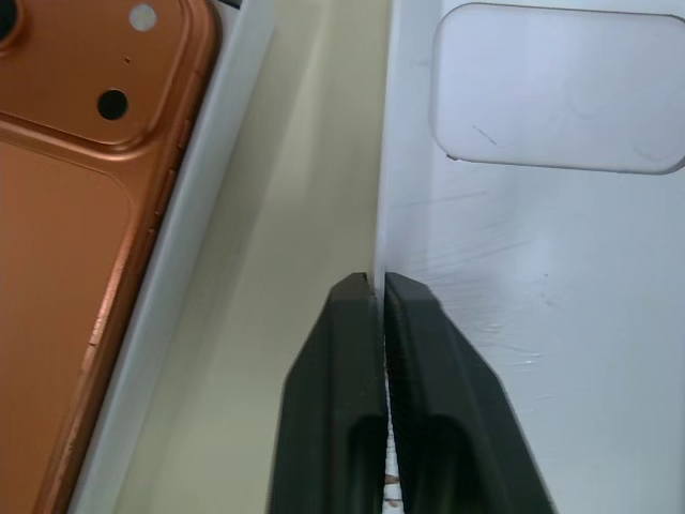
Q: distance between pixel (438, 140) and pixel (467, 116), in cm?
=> It's about 1.0 centimetres.
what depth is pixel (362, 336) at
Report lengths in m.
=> 0.069 metres from the camera.
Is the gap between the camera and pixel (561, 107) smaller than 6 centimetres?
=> no
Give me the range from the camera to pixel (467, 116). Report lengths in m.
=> Maybe 0.106 metres.
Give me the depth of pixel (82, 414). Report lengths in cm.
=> Pixel (82, 414) sits about 9.2 centimetres away.
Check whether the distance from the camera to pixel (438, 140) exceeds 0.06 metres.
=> yes
